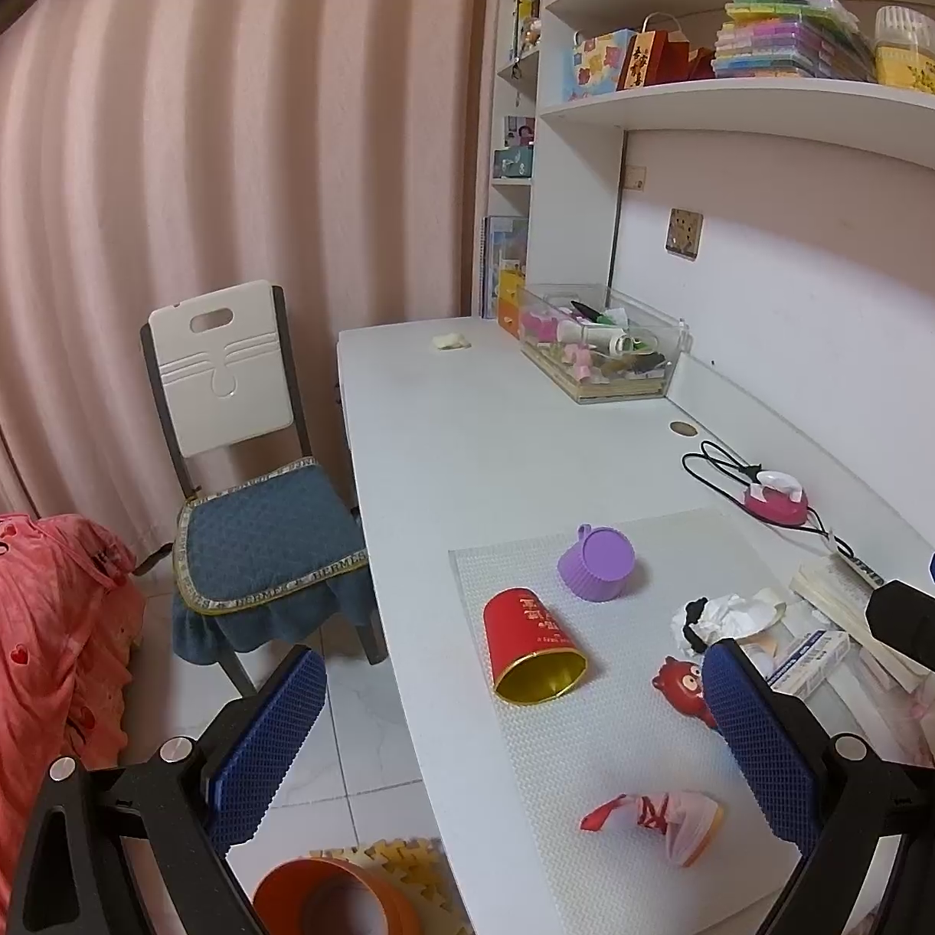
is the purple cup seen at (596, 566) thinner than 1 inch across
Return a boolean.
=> false
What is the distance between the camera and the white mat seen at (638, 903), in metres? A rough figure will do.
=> 0.24 metres
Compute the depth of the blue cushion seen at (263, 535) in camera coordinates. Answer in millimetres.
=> 916 millimetres
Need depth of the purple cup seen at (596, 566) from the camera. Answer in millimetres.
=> 417 millimetres
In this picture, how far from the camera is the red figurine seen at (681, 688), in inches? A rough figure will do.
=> 13 inches
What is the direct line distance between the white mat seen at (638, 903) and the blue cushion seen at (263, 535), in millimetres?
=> 948 millimetres
